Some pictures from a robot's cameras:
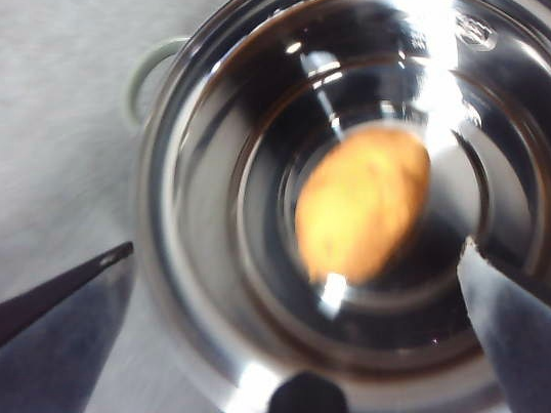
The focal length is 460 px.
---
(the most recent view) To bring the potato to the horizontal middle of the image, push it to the left.
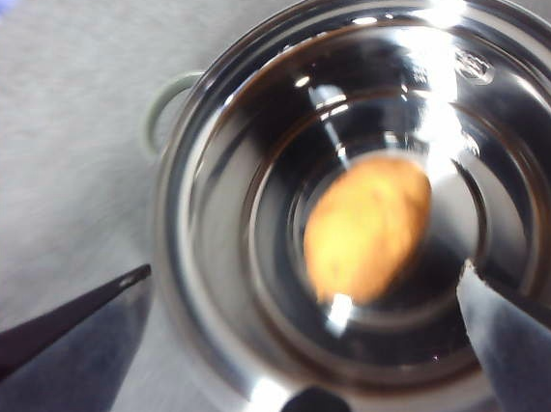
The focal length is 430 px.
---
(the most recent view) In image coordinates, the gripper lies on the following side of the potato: left.
